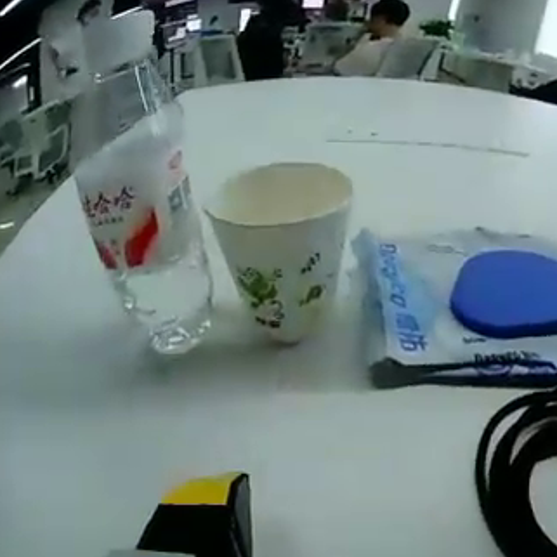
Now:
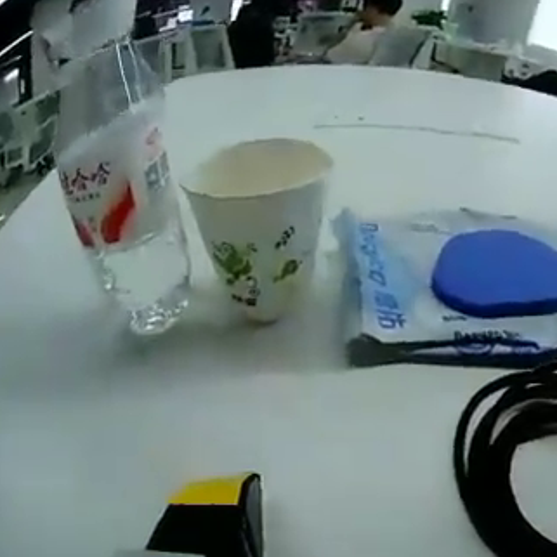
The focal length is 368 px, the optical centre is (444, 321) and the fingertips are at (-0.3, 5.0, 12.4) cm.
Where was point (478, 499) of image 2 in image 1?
[499, 515]
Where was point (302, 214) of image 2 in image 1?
[326, 240]
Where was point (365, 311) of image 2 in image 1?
[388, 335]
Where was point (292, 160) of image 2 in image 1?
[316, 188]
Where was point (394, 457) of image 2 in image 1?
[417, 475]
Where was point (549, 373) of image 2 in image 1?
out of view
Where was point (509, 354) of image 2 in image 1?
[527, 375]
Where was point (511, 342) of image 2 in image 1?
[528, 363]
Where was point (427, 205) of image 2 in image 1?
[443, 224]
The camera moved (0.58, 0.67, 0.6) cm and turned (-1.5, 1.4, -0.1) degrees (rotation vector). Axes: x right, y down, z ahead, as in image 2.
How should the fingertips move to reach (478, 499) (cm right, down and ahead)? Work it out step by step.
Same point in image 1: (499, 515)
Lens distortion: too large to triangulate
Depth by eye ≈ 13.7 cm
Right of the camera ≈ 1.4 cm
Down from the camera ≈ 7.2 cm
From the fingertips = (right, down, depth) - fingertips = (1.4, 7.2, 13.7) - (-0.3, 5.0, 12.4) = (1.7, 2.2, 1.3) cm
Between the fingers? no
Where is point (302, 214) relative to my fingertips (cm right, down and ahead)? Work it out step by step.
Same point in image 1: (326, 240)
Lens distortion: too large to triangulate
Depth by eye ≈ 14.8 cm
Right of the camera ≈ -6.2 cm
Down from the camera ≈ -4.7 cm
From the fingertips = (right, down, depth) - fingertips = (-6.2, -4.7, 14.8) - (-0.3, 5.0, 12.4) = (-5.9, -9.7, 2.4) cm
Between the fingers? no
